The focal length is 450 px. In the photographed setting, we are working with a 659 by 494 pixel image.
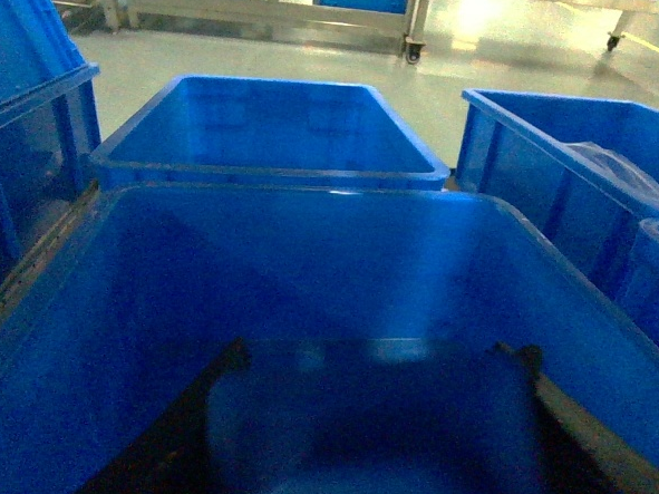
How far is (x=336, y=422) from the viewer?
68mm

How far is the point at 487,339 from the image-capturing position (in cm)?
38.2

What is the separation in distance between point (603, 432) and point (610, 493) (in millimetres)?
14

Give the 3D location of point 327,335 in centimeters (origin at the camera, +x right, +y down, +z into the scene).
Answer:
(-0.2, 8.7, 44.1)

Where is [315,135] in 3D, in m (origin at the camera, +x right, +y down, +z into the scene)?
(-0.025, -0.194, 0.790)

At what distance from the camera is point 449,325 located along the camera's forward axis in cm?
43.6

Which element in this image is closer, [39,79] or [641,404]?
[641,404]

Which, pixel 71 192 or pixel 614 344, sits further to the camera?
pixel 71 192

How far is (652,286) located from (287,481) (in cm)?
39.7

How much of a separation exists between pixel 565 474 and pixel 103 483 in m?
0.07

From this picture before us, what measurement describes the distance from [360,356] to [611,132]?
0.72 m

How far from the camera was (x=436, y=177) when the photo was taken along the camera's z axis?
41.6 cm

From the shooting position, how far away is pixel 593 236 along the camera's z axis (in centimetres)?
46.7

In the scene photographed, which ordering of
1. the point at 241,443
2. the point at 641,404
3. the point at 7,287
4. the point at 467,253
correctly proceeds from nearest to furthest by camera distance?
1. the point at 241,443
2. the point at 641,404
3. the point at 467,253
4. the point at 7,287

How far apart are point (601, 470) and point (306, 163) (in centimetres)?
77.1

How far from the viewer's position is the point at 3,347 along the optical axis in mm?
199

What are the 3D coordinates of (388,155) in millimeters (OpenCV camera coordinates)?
(78, -120, 597)

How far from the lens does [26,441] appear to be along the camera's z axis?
20.1cm

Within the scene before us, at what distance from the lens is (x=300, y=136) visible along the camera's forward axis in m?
0.79

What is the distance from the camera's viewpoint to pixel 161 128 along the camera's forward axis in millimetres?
594

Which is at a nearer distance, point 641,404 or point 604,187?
point 641,404

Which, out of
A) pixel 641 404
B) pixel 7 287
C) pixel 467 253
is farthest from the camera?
pixel 7 287

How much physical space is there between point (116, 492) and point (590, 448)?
0.227 ft
